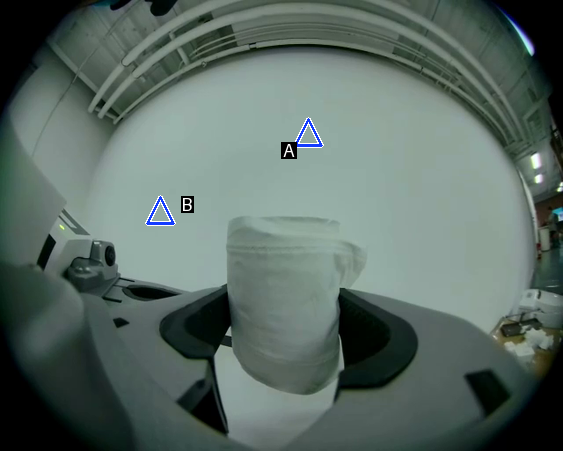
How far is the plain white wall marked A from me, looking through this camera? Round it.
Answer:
About 33 cm.
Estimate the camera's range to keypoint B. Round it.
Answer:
About 33 cm.
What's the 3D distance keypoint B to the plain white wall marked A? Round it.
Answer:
About 50 cm.
